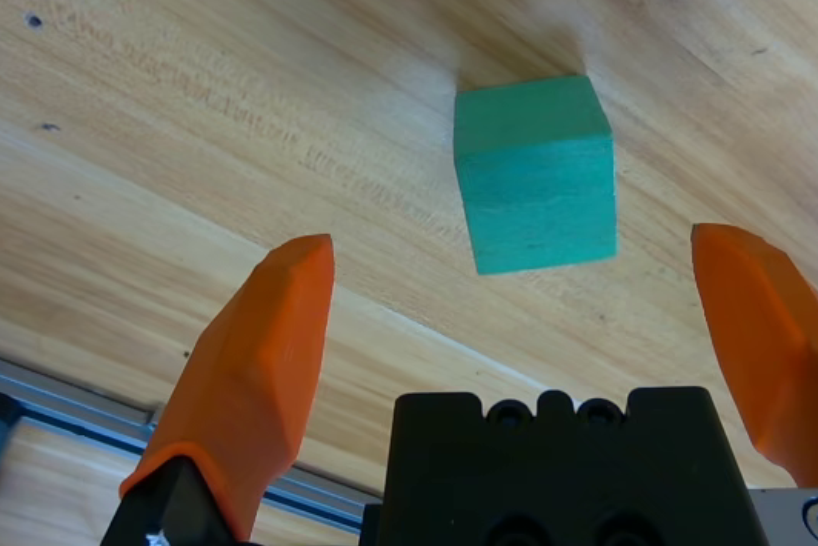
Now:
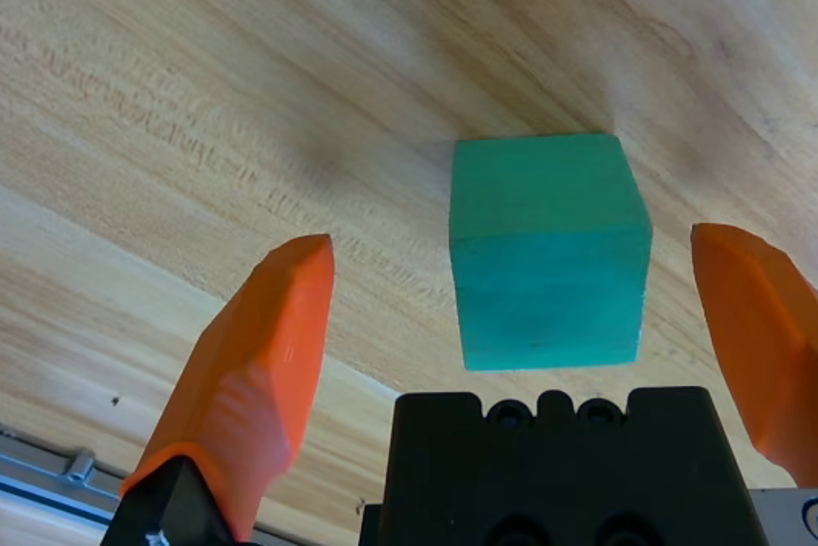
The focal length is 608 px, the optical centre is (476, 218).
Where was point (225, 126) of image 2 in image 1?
[269, 97]
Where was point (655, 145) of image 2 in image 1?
[621, 82]
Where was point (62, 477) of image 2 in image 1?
[144, 427]
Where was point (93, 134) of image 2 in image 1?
[164, 113]
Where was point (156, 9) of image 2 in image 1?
[211, 4]
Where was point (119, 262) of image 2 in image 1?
[187, 224]
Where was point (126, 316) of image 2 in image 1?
[194, 273]
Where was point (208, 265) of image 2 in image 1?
[260, 220]
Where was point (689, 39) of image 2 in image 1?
out of view
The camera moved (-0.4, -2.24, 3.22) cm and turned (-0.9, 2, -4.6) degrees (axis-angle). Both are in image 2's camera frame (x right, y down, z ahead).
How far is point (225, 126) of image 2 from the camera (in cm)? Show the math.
In image 1: (269, 97)
Lens distortion: small
Without the rotation = (269, 97) rotated by (0.9, -2, 4.6) degrees = (255, 68)
Disparity in y = 68 - 126 = -58 px
Pixels from centre = 68 - 218 = -150 px
Depth = (focal length × move down - pixels from centre × move ahead) / disparity = (608 × (-2.24) - (-150) × 3.22) / (-58) = (-1361.92 - (-483)) / (-58) = -878.92 / (-58) = 15.2 cm
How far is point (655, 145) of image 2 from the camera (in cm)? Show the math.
In image 1: (621, 82)
Lens distortion: small
Without the rotation = (621, 82) rotated by (0.9, -2, 4.6) degrees = (610, 84)
Disparity in y = 84 - 145 = -61 px
Pixels from centre = 84 - 218 = -134 px
Depth = (focal length × move down - pixels from centre × move ahead) / disparity = (608 × (-2.24) - (-134) × 3.22) / (-61) = (-1361.92 - (-431.48)) / (-61) = -930.44 / (-61) = 15.3 cm
